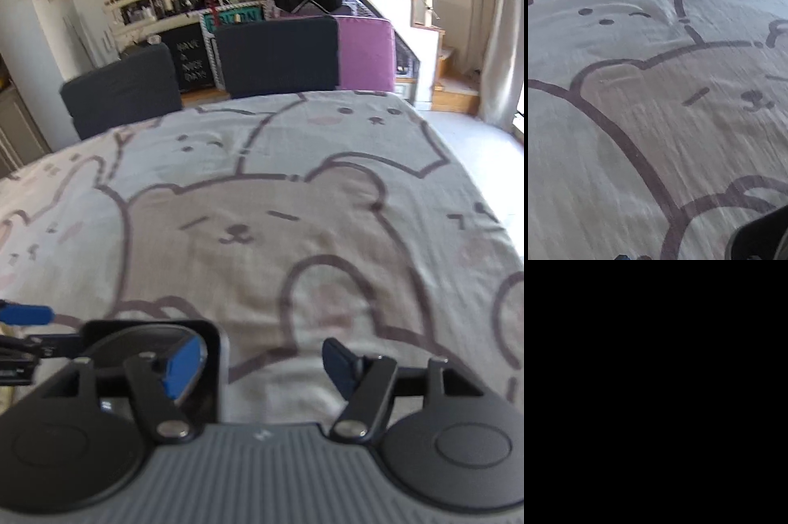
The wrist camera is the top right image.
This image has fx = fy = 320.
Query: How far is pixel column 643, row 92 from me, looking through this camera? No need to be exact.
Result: 30 centimeters.
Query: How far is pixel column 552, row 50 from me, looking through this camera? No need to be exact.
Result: 34 centimeters.
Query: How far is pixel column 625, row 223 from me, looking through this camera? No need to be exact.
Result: 21 centimeters.
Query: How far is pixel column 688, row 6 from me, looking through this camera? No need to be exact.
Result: 42 centimeters.
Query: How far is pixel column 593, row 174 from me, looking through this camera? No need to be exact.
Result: 24 centimeters.
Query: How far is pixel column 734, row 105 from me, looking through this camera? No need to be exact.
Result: 29 centimeters.
